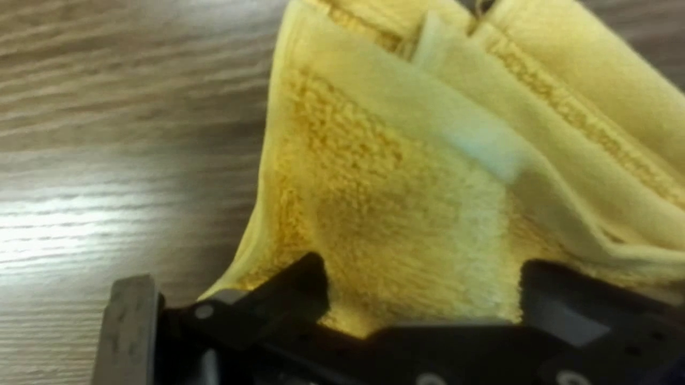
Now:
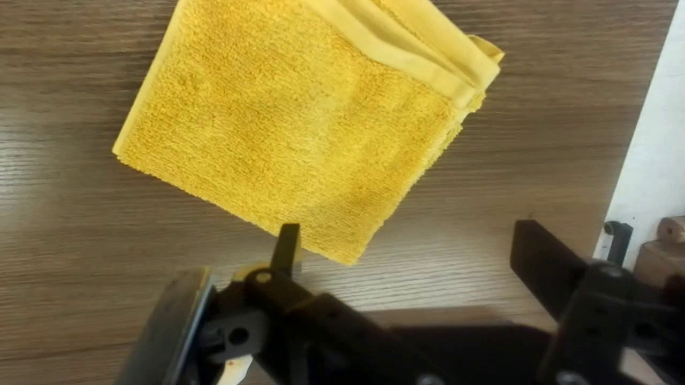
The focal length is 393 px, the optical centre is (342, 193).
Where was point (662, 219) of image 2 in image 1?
out of view
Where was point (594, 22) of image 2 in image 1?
out of view
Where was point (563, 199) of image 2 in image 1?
out of view
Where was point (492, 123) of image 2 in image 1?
out of view
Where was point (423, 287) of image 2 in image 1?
out of view
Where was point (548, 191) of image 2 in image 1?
out of view
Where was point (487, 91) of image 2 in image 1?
out of view
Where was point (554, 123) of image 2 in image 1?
out of view
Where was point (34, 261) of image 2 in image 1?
out of view
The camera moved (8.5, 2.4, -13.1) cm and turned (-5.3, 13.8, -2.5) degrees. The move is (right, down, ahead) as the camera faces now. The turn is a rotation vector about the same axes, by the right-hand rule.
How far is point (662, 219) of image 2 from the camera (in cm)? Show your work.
Same point in image 1: out of view, so can't triangulate
Estimated depth ≈ 121.1 cm
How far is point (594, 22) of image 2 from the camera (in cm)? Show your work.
Same point in image 1: out of view, so can't triangulate
Estimated depth ≈ 25.5 cm
